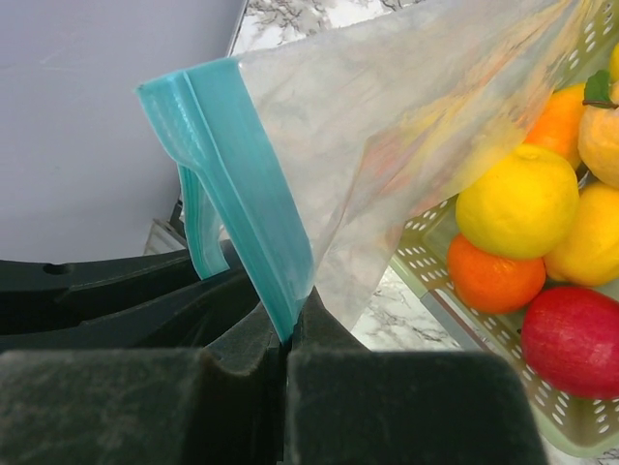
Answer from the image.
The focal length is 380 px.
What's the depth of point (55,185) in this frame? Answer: Its depth is about 20.8 inches.
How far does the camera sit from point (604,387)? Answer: Around 9.6 inches.
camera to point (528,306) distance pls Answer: The depth is 12.2 inches.
